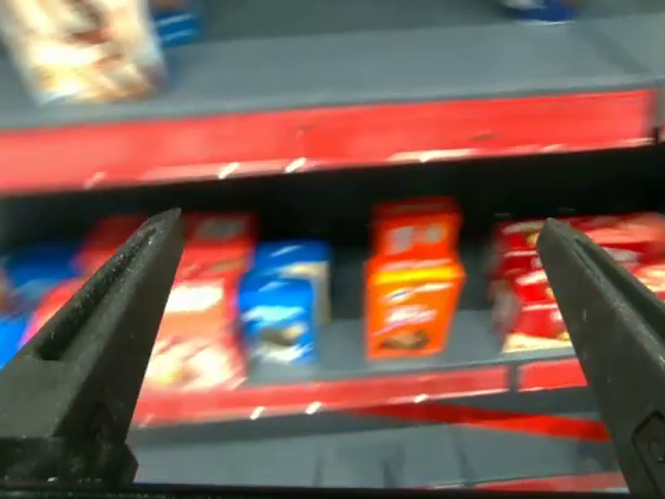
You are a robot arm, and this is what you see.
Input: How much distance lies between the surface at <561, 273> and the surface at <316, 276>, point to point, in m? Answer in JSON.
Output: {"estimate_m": 0.496}
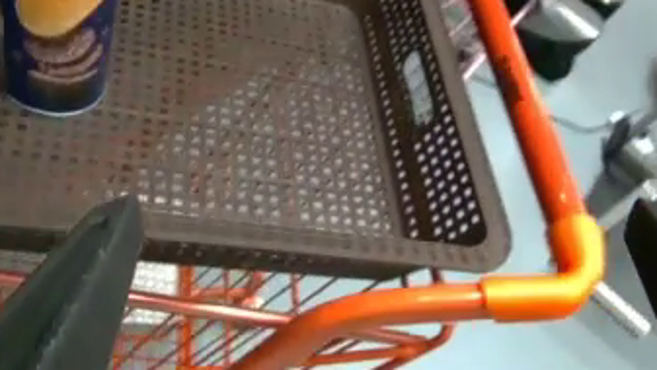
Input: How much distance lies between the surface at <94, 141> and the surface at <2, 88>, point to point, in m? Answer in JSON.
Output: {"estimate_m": 0.067}
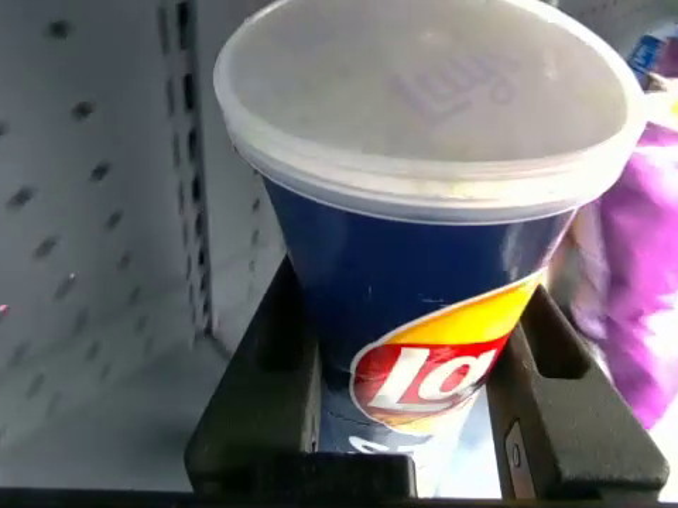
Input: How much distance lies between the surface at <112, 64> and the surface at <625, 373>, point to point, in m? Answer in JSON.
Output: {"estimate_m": 0.298}
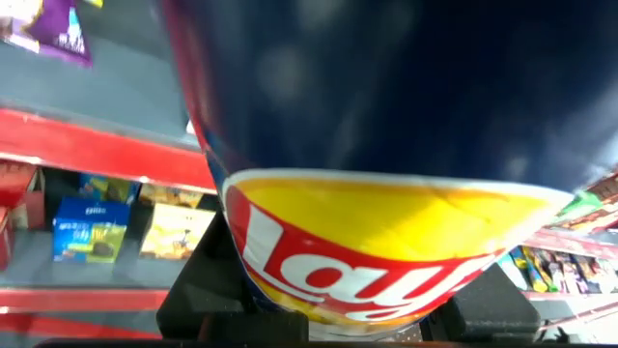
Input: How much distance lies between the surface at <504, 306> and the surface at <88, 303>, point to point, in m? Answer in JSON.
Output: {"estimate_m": 0.666}
